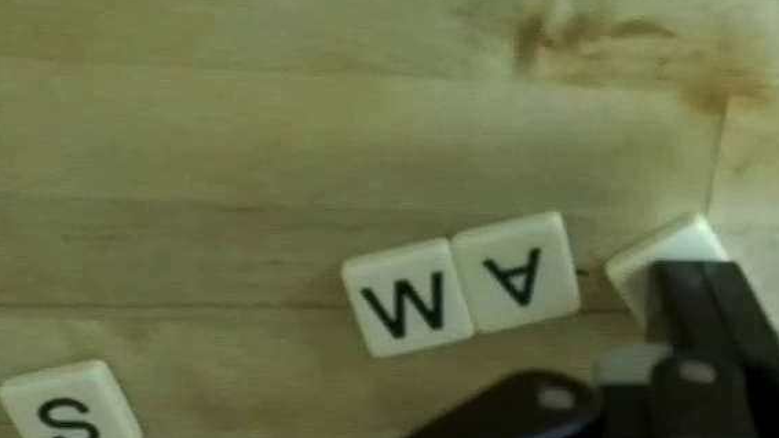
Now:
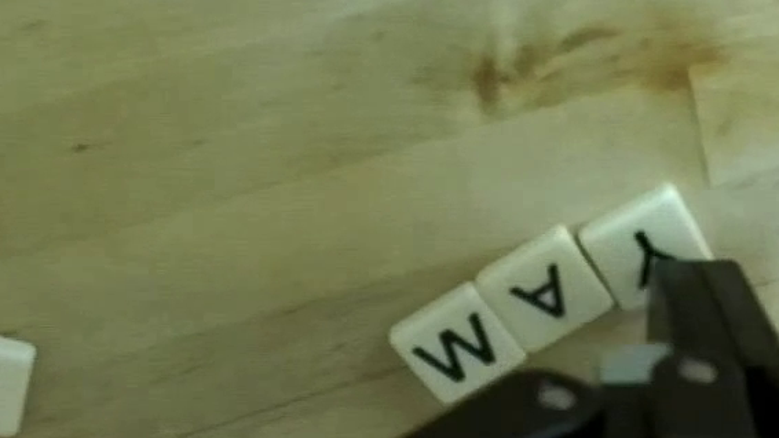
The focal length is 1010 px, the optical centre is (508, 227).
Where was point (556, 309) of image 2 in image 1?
[523, 295]
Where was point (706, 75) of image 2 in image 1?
[743, 109]
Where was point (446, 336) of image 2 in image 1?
[401, 287]
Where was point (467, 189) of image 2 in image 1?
[467, 143]
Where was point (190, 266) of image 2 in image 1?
[149, 126]
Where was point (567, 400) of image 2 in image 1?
on the gripper
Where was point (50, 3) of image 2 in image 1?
out of view
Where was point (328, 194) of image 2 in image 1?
[323, 99]
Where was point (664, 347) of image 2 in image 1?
on the gripper
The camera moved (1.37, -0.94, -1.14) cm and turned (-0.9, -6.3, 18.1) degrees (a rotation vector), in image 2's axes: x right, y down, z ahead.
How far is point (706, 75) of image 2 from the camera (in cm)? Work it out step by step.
Match in image 1: (743, 109)
Lens distortion: small
Corrected for the turn = (743, 109) rotated by (0.9, 6.3, -18.1) degrees = (809, 2)
Shift in x = 809 - 706 = 103 px
Pixels from centre = 809 - 508 = 301 px
Depth = (focal length * move right - pixels from centre * move ahead) / shift = (1010 * 1.37 - 301 * (-1.14)) / 103 = (1383.7 - (-343.14)) / 103 = 1726.84 / 103 = 16.8 cm
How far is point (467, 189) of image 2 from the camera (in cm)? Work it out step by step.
Match in image 1: (467, 143)
Lens distortion: small
Corrected for the turn = (467, 143) rotated by (0.9, 6.3, -18.1) degrees = (550, 127)
Shift in x = 550 - 467 = 83 px
Pixels from centre = 550 - 508 = 42 px
Depth = (focal length * move right - pixels from centre * move ahead) / shift = (1010 * 1.37 - 42 * (-1.14)) / 83 = (1383.7 - (-47.88)) / 83 = 1431.58 / 83 = 17.2 cm
